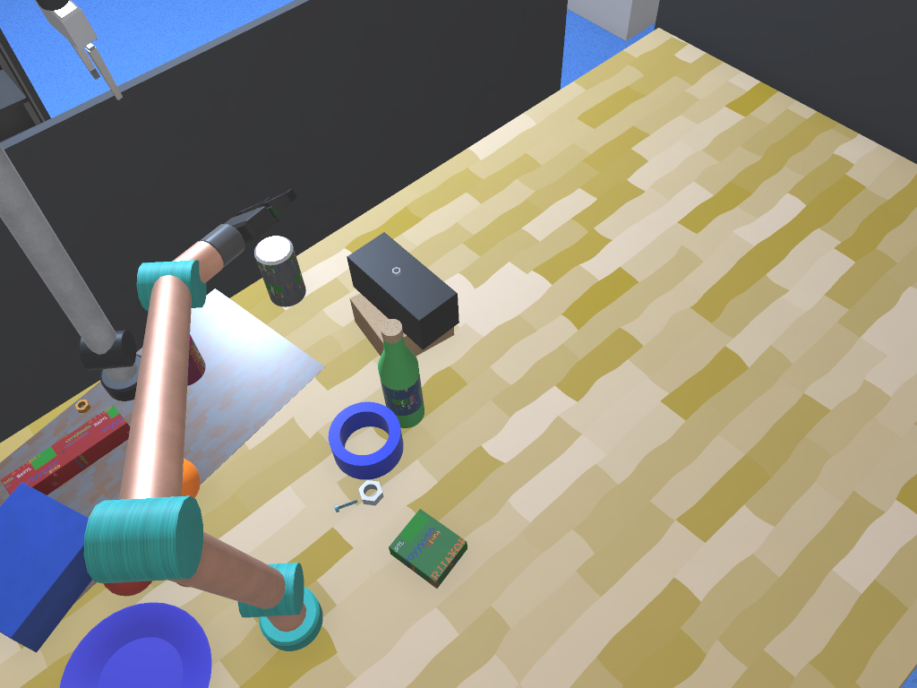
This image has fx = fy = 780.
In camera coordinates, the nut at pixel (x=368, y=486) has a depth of 119 cm.
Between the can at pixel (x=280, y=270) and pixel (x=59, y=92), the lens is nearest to the can at pixel (x=280, y=270).
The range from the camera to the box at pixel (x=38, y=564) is 107 cm.
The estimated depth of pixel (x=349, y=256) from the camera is 128 cm.
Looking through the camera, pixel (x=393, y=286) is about 124 cm away.
